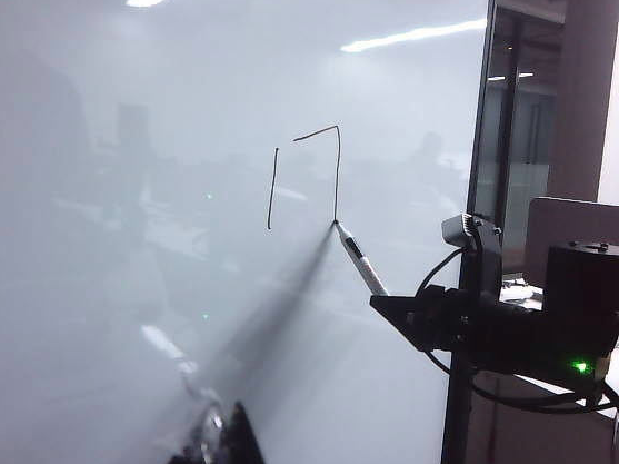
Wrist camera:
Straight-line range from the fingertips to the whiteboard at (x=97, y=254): 35.9 cm.
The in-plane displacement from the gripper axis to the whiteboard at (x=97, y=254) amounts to 14.2 cm left and 15.3 cm down.
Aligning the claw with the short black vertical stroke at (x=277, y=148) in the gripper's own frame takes 1.0 cm right and 10.7 cm down.
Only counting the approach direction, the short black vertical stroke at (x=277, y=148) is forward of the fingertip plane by 42.1 cm.
